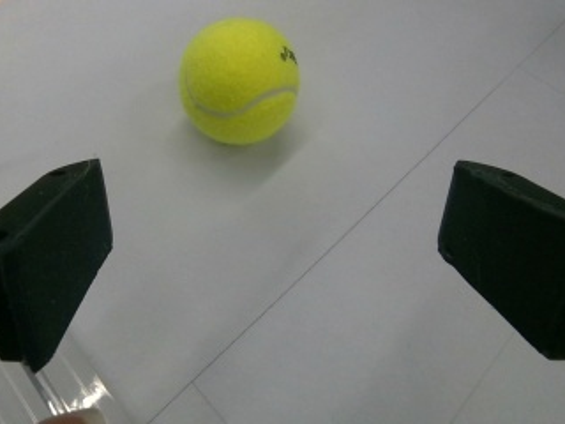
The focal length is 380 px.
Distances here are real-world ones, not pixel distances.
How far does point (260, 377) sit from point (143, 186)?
118 millimetres

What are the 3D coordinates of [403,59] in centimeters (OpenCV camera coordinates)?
(8.7, -11.0, 28.4)

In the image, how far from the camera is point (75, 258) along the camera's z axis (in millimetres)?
78

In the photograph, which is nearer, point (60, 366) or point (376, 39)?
point (60, 366)

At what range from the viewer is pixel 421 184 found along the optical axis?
235 mm

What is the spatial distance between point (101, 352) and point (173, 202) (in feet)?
0.273

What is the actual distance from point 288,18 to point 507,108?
16.7 cm

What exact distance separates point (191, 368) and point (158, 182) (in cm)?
10.1

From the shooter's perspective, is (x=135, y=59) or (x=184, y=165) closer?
(x=184, y=165)

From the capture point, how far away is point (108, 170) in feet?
0.697

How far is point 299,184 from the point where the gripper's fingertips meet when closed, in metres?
0.117

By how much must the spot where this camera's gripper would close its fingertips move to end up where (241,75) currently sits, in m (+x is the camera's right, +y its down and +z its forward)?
(-0.015, -0.060, 0.071)

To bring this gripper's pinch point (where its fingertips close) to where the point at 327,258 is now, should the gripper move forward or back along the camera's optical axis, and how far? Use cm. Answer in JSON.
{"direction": "forward", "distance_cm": 9.7}

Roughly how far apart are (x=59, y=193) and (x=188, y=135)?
163 mm

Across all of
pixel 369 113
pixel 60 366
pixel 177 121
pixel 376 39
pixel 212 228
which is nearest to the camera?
pixel 60 366

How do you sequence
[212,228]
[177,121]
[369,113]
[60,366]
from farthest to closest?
[369,113], [177,121], [212,228], [60,366]

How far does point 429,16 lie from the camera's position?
31.0cm

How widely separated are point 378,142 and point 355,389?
14.5 centimetres

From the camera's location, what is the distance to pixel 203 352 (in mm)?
175

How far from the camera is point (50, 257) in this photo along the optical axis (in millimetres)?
69

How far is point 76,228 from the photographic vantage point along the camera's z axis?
0.078 meters

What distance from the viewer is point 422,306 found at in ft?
0.656

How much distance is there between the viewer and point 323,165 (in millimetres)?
232

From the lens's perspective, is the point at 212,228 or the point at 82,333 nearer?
the point at 82,333

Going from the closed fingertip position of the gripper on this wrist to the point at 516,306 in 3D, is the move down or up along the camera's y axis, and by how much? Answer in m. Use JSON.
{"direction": "down", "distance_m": 0.023}

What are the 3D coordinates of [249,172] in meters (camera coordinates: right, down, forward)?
(-0.019, -0.023, 0.223)

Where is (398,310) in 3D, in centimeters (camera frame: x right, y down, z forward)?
(5.8, 4.9, 19.7)
